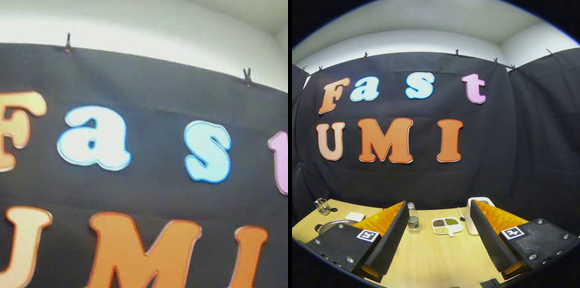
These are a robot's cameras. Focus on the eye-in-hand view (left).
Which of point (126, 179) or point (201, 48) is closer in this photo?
point (126, 179)

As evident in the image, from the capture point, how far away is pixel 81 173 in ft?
2.813

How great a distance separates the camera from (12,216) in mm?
726

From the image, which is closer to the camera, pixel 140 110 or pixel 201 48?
pixel 140 110

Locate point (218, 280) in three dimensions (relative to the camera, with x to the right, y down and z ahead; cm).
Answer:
(28.4, 45.0, 84.6)

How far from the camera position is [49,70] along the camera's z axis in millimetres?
1045

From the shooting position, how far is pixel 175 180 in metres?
0.951

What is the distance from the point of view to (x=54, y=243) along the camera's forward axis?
0.733 metres

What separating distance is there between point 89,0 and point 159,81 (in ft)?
4.447

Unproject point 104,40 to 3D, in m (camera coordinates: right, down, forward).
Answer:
(-0.132, -0.538, 1.306)

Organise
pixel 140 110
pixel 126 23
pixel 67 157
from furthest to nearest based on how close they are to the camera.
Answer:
1. pixel 126 23
2. pixel 140 110
3. pixel 67 157

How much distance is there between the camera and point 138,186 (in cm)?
89.7

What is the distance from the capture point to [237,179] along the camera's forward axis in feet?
3.437

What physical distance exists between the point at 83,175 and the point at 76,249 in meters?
0.245

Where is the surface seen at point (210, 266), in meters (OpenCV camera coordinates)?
(0.247, 0.400, 0.859)

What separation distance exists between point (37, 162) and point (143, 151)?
1.119 ft

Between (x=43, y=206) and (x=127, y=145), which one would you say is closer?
(x=43, y=206)

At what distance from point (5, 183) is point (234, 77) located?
1.169 metres

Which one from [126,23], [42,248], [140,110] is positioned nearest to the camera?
[42,248]

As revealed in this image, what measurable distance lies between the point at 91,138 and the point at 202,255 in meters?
0.543

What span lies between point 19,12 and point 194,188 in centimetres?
172.7

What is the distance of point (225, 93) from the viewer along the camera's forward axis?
4.196 feet

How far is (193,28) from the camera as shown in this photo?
7.328 feet
